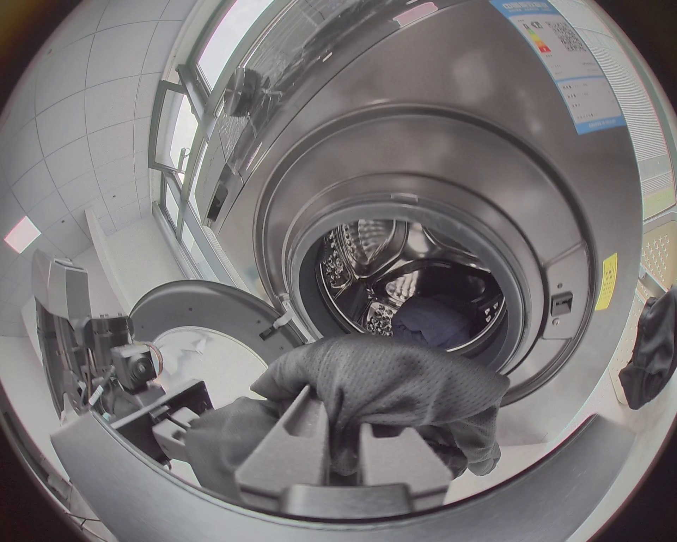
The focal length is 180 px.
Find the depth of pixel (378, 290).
59 cm.

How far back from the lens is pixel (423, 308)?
38 cm.

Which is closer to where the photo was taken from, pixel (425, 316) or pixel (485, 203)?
Pixel (485, 203).

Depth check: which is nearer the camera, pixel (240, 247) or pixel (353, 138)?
Pixel (353, 138).

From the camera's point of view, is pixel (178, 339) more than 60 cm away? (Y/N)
N.

